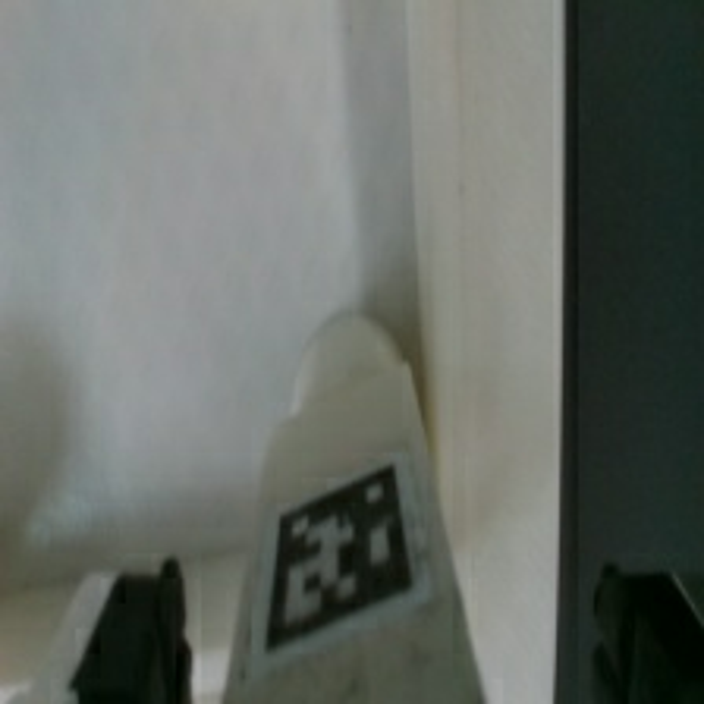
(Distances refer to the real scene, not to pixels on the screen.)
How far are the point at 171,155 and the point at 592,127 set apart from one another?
0.342 feet

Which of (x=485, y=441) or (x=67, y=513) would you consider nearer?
(x=485, y=441)

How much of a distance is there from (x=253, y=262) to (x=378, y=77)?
0.041m

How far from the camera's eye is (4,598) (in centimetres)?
13.9

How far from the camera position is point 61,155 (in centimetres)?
12.1

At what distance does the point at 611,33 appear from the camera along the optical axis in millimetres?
120

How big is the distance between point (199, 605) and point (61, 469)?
0.043 meters

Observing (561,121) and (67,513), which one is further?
(67,513)

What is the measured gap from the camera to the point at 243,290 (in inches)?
5.03

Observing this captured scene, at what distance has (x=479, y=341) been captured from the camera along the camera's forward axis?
0.104 m

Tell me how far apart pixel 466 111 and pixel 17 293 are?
0.371 feet

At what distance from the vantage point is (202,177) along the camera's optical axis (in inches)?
4.84

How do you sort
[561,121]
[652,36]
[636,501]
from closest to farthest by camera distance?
[561,121], [652,36], [636,501]

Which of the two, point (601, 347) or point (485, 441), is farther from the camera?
point (601, 347)

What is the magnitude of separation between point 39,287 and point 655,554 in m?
0.174

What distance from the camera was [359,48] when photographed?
0.119 metres

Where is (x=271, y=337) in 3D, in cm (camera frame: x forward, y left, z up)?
(13.0, 2.2, 0.1)

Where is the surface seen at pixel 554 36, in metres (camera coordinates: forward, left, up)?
(0.095, -0.037, 0.033)

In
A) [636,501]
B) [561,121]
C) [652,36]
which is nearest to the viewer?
[561,121]

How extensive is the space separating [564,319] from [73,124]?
0.127 meters

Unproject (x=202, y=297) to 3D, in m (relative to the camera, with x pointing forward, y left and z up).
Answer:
(0.128, 0.040, 0.007)

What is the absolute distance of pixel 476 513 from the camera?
111 millimetres

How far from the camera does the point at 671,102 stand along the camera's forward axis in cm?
12.3
